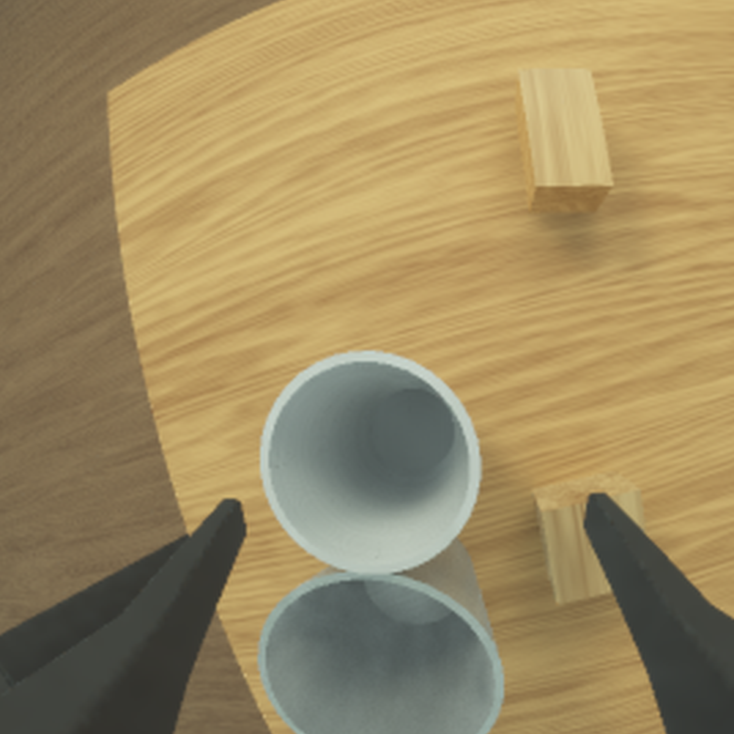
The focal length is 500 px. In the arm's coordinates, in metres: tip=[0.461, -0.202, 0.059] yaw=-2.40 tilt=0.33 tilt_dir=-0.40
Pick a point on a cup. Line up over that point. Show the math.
Cup: pixel (371, 461)
Going straight down, the gripper lands at: (452, 441)
Error right in the image ≈ -0.037 m
Error up in the image ≈ -0.007 m
Image right, in the arm's axes = (cos(yaw), sin(yaw)) = (cos(-2.40), sin(-2.40)) = (-0.737, -0.675)
Image up, in the arm's axes = (-sin(yaw), cos(yaw)) = (0.675, -0.737)
Move = error right × image right + error up × image up = -0.037 × (-0.737, -0.675) + (-0.007) × (0.675, -0.737) = (0.023, 0.030) m
New position = tip + move = (0.461, -0.202) + (0.023, 0.030) = (0.484, -0.172) m
Length of the move = √(0.023² + 0.030²) = 0.038 m
Lined up before the move (within 0.02 m)? 0.038 ≥ 0.02, so no
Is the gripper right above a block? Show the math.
Block: pixel (562, 141)
Going straight down, the gripper lands at: (452, 441)
Error right in the image ≈ 0.055 m
Error up in the image ≈ 0.138 m
Image right, in the arm's axes = (cos(yaw), sin(yaw)) = (cos(-2.40), sin(-2.40)) = (-0.737, -0.675)
Image up, in the arm's axes = (-sin(yaw), cos(yaw)) = (0.675, -0.737)
Move = error right × image right + error up × image up = 0.055 × (-0.737, -0.675) + 0.138 × (0.675, -0.737) = (0.053, -0.139) m
New position = tip + move = (0.461, -0.202) + (0.053, -0.139) = (0.514, -0.341) m
Length of the move = √(0.053² + (-0.139)²) = 0.149 m
Lined up (within 0.02 m)? 0.149 ≥ 0.02, so no
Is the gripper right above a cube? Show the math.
Cube: pixel (568, 535)
Going straight down, the gripper lands at: (452, 441)
Error right in the image ≈ 0.052 m
Error up in the image ≈ -0.035 m
Image right, in the arm's axes = (cos(yaw), sin(yaw)) = (cos(-2.40), sin(-2.40)) = (-0.737, -0.675)
Image up, in the arm's axes = (-sin(yaw), cos(yaw)) = (0.675, -0.737)
Move = error right × image right + error up × image up = 0.052 × (-0.737, -0.675) + (-0.035) × (0.675, -0.737) = (-0.062, -0.009) m
New position = tip + move = (0.461, -0.202) + (-0.062, -0.009) = (0.399, -0.211) m
Length of the move = √((-0.062)² + (-0.009)²) = 0.063 m
Lined up (within 0.02 m)? 0.063 ≥ 0.02, so no
